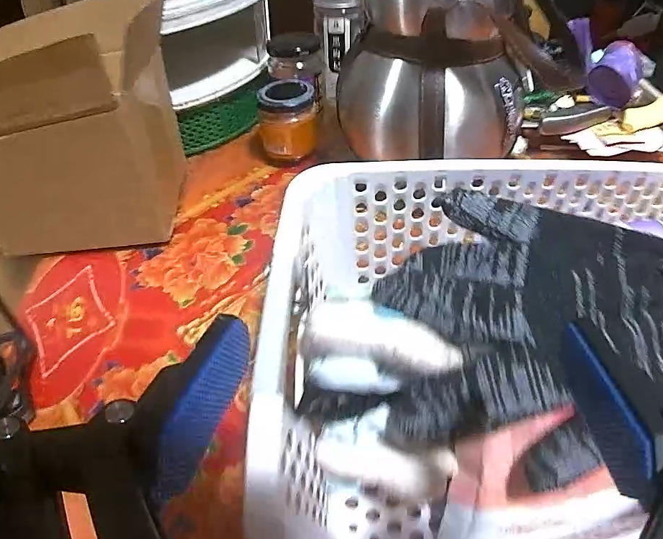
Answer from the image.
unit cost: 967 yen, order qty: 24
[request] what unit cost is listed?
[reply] The listed unit cost is 967 yen.
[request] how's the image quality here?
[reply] It's a bit soft and grainy, with some blur on the items inside the basket.
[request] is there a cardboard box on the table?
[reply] Yes, there's a brown one on the left.
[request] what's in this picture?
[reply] A wrist or gripper camera view of gloves in a white perforated basket on a red floral tablecloth, with a cardboard box, jars and a steel pot behind.
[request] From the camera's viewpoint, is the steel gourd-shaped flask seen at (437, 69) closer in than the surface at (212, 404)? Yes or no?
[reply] no
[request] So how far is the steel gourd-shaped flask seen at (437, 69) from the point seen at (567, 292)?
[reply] 19.7 centimetres
